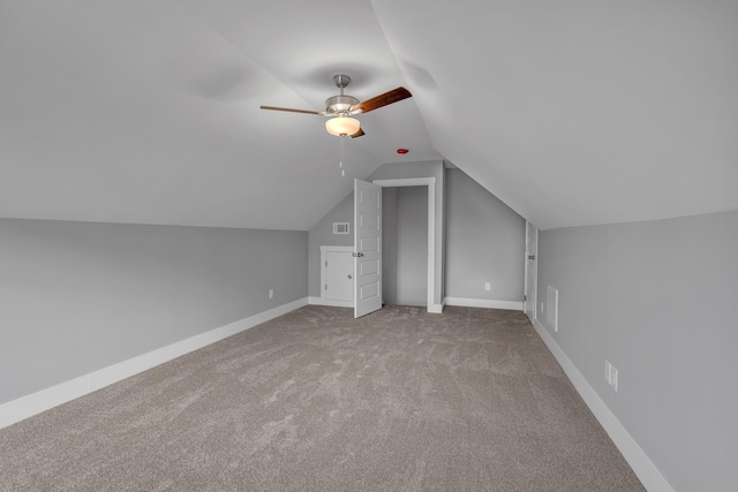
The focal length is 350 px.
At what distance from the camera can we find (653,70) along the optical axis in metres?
0.91

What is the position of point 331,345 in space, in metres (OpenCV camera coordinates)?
(-0.40, 1.05, 3.76)

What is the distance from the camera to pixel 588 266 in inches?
100

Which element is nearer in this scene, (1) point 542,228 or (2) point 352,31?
(2) point 352,31

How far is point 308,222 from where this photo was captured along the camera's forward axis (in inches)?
220

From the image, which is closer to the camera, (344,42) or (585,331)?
(344,42)

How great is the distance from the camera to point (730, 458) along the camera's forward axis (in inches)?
43.2

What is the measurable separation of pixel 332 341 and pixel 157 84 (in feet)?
9.29

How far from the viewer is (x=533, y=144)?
1.97 m

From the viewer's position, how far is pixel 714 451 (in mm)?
1175

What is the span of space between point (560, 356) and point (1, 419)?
13.2 feet

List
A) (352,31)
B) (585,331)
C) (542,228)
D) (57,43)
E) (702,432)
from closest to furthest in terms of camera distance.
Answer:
(702,432) → (57,43) → (352,31) → (585,331) → (542,228)

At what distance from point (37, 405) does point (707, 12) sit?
355 centimetres

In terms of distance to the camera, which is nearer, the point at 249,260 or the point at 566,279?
the point at 566,279

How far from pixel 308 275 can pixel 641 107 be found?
17.2 ft

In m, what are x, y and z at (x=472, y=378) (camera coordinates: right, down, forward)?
(0.84, 1.08, 2.88)

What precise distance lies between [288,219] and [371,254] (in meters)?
1.32

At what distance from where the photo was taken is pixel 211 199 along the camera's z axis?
11.3 ft

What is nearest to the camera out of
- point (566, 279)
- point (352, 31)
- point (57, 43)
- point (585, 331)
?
point (57, 43)

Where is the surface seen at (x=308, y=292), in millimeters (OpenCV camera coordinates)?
(-1008, 768, 5891)

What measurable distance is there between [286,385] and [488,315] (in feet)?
11.2

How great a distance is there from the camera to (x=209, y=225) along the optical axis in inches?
150

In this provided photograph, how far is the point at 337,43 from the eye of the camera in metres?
2.14
